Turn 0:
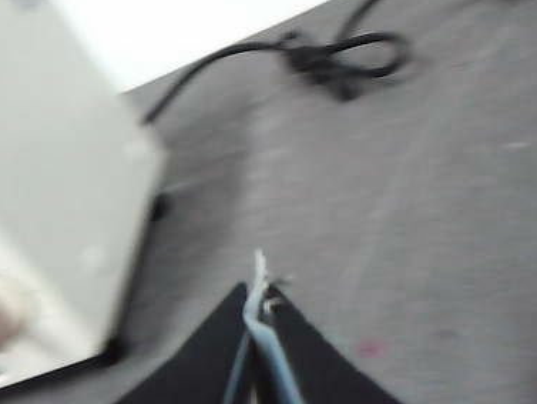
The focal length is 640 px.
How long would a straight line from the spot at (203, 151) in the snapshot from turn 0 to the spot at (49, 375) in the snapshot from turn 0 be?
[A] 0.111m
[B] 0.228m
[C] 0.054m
[B]
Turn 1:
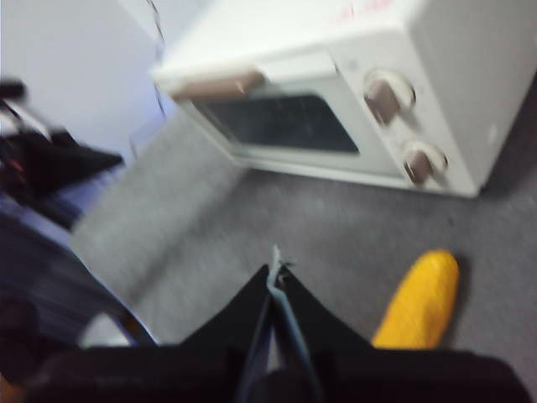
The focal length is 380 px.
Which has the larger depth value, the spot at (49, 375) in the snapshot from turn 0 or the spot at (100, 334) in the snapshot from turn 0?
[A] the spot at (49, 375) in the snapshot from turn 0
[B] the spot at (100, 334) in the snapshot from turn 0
[A]
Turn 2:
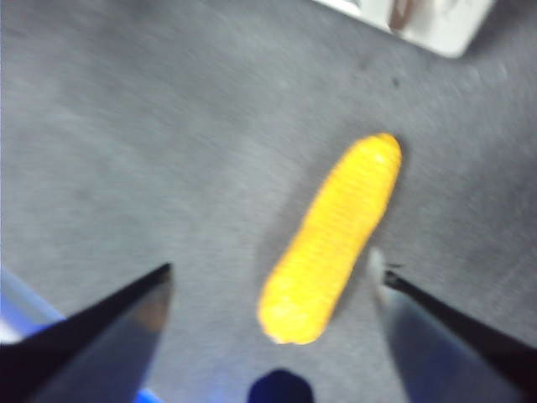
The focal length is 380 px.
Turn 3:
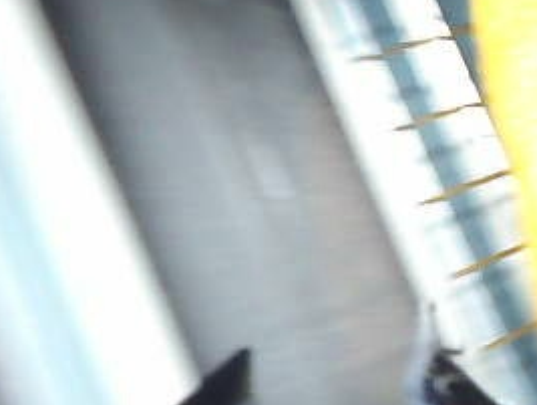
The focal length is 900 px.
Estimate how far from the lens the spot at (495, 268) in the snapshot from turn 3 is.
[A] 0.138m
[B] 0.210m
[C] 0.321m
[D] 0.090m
[C]
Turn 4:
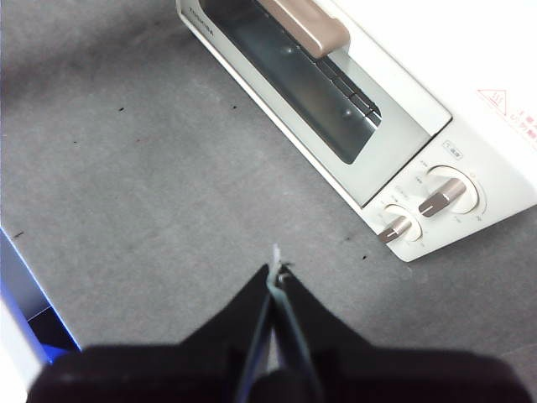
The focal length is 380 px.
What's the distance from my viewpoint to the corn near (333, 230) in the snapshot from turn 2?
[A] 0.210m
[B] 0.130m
[A]
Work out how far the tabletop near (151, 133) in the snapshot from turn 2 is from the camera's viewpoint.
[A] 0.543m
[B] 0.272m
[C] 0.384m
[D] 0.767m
[B]
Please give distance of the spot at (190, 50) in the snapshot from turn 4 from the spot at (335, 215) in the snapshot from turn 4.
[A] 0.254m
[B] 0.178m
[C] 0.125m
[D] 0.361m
[A]
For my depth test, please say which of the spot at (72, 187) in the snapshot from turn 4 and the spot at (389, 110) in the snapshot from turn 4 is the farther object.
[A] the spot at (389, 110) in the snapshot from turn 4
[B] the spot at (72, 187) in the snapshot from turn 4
[B]
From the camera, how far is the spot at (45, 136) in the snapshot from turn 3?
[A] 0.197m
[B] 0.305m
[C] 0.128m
[B]
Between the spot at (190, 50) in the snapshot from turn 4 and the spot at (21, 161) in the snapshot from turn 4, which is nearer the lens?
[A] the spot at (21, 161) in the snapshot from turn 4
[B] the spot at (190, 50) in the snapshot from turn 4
[A]
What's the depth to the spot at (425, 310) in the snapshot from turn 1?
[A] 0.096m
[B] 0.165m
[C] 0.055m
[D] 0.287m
[D]
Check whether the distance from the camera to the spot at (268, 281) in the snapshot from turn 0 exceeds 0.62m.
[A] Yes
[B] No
[B]
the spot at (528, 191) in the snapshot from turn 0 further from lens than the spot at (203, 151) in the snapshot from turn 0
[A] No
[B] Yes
[A]
